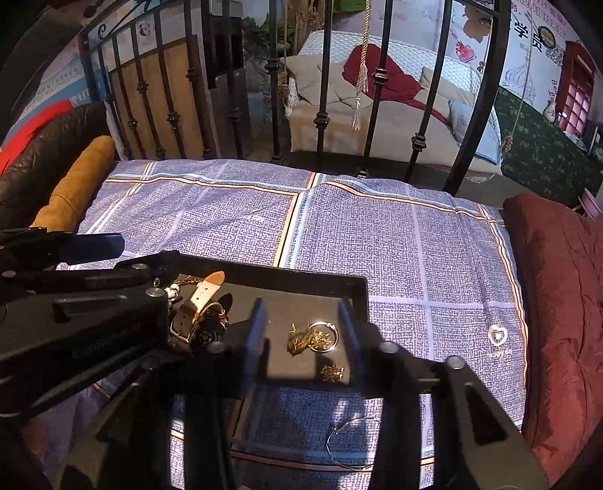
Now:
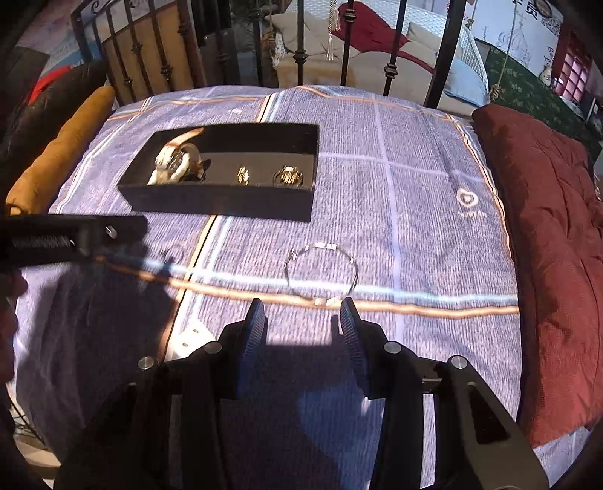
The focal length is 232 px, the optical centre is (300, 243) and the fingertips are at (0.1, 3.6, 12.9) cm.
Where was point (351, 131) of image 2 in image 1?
[391, 257]
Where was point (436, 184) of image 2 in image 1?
[471, 322]
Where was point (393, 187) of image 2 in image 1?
[433, 339]
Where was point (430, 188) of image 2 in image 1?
[466, 328]
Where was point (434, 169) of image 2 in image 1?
[471, 301]
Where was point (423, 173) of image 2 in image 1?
[460, 310]
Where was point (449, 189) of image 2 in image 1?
[482, 325]
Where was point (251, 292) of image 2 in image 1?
[295, 461]
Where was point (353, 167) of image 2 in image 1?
[395, 316]
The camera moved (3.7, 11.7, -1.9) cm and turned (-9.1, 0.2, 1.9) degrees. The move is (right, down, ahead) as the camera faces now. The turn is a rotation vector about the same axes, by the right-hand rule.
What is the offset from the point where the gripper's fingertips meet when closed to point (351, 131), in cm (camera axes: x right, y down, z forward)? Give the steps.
Match in image 1: (391, 257)
Lens distortion: too large to triangulate
Depth ≈ 27.0 cm
Right of the camera ≈ 6.6 cm
Down from the camera ≈ -14.4 cm
From the fingertips = (right, down, depth) − fingertips = (6.6, -14.4, 27.0) − (0.1, 3.6, 12.9) = (6.5, -18.0, 14.1) cm
Is that point where the fingertips would close? no
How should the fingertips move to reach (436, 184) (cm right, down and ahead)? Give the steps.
Match in image 1: (471, 322)
Lens distortion: too large to triangulate
Depth ≈ 22.5 cm
Right of the camera ≈ 15.5 cm
Down from the camera ≈ -6.6 cm
From the fingertips = (right, down, depth) − fingertips = (15.5, -6.6, 22.5) − (0.1, 3.6, 12.9) = (15.4, -10.2, 9.6) cm
Is that point where the fingertips would close? no
